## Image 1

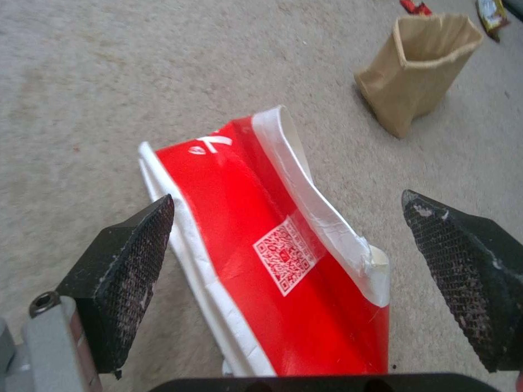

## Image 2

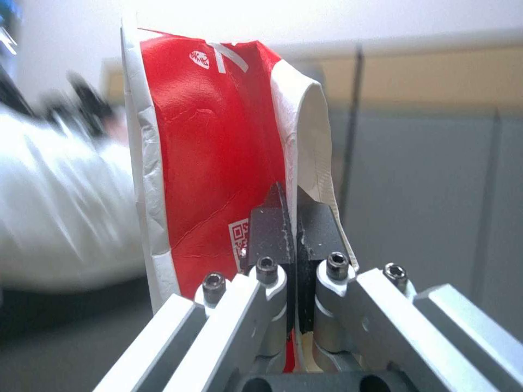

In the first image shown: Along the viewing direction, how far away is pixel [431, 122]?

around 14.4 inches

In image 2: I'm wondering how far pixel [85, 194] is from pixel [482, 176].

around 53.8 inches

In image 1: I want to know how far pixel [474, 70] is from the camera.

around 20.0 inches

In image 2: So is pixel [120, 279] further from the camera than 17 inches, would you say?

yes

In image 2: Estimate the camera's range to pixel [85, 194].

around 24.9 inches

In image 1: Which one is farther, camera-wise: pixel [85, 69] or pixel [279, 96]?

pixel [279, 96]

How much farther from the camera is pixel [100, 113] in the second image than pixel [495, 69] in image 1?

35.7 inches

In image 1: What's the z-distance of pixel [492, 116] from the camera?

around 17.5 inches

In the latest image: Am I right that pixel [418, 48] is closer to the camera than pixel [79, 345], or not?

no

